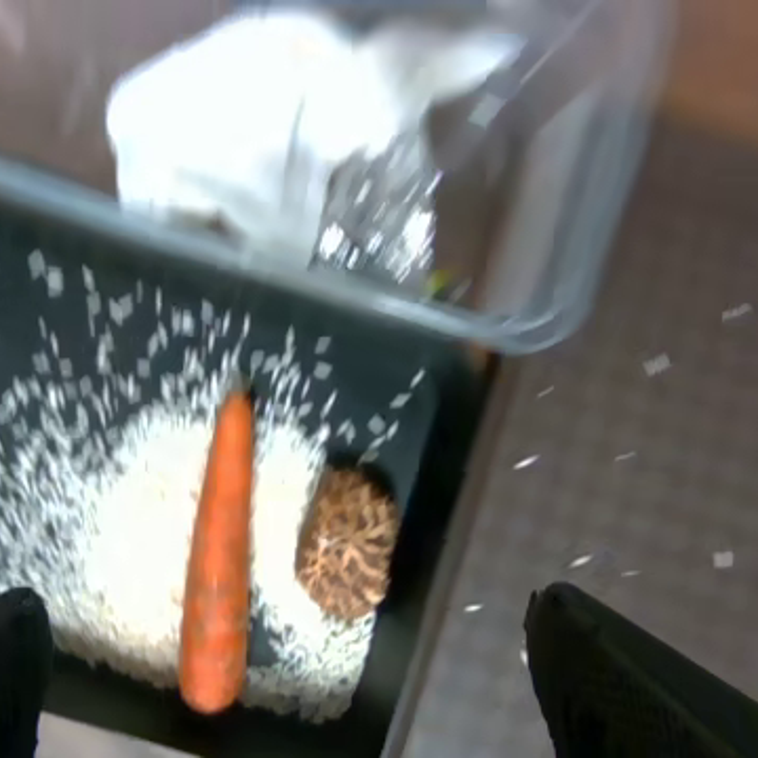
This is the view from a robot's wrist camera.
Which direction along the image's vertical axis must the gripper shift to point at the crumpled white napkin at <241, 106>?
up
